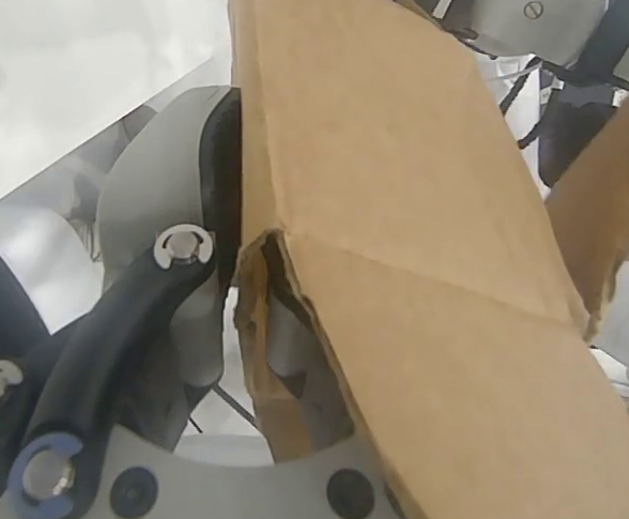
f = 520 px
Operator: how far apart the point at (125, 92) and the point at (159, 249)
a. 18 cm
b. 9 cm
c. 68 cm
d. 35 cm
Robot: d
Operator: Relative to the camera, is the point at (125, 92) farther off than the point at (86, 186)?
a. No
b. Yes
Robot: a
Operator: Distance from camera to the point at (502, 11): does it exceed 60 cm?
a. No
b. Yes
Robot: a
Operator: Does the point at (11, 501) lie farther from the camera than the point at (159, 249)?
a. No
b. Yes
Robot: a
Operator: Of the point at (4, 201) and the point at (430, 483), which lies nearer to the camera?
a. the point at (430, 483)
b. the point at (4, 201)
Robot: a
